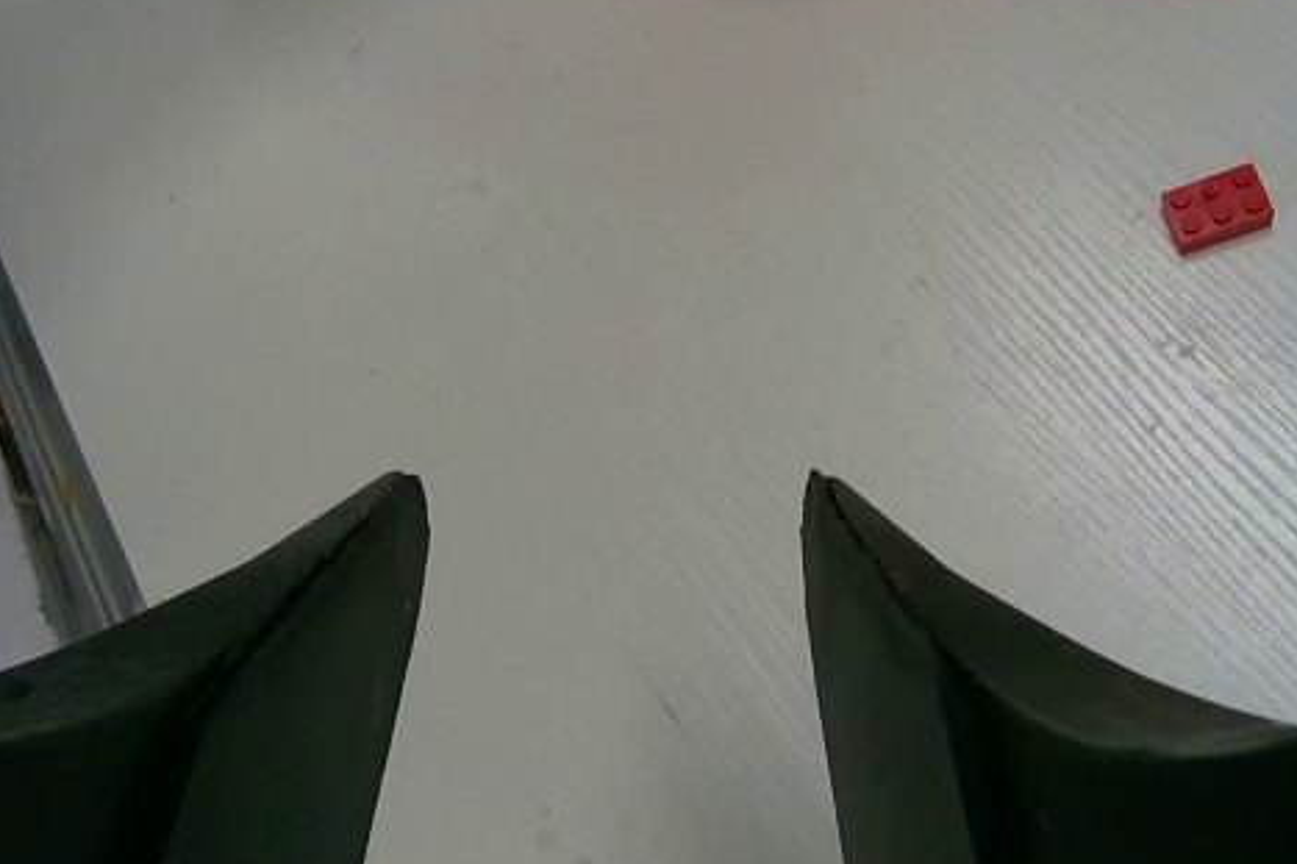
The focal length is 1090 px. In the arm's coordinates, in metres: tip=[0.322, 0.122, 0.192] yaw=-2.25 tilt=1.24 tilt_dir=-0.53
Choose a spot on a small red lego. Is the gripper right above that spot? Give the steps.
Small red lego: pixel (1217, 209)
Where the gripper would land: (892, 625)
Offset right in the image ≈ 0.098 m
Offset up in the image ≈ 0.103 m
Image right, in the arm's axes = (cos(yaw), sin(yaw)) = (cos(-2.25), sin(-2.25)) = (-0.628, -0.778)
Image up, in the arm's axes = (-sin(yaw), cos(yaw)) = (0.778, -0.628)
Move = offset right * image right + offset up * image up = 0.098 * (-0.628, -0.778) + 0.103 * (0.778, -0.628) = (0.019, -0.141) m
New position = tip + move = (0.322, 0.122) + (0.019, -0.141) = (0.341, -0.019) m
Distance to move = sqrt(0.019^2 + (-0.141)^2) = 0.142 m
Lined up (within 0.02 m)? 0.142 >= 0.02, so no
